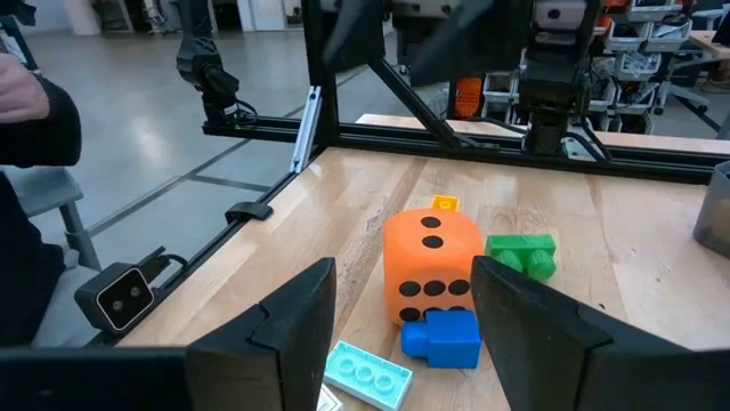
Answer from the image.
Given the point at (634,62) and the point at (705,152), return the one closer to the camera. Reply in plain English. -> Closer: the point at (705,152)
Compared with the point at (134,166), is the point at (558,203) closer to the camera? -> yes
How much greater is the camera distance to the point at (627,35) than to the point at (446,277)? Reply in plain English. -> Just about 54.6 inches.
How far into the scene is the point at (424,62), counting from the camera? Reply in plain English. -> Somewhere near 7.1 inches.
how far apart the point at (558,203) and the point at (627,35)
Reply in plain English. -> Straight line: 67.1 inches.
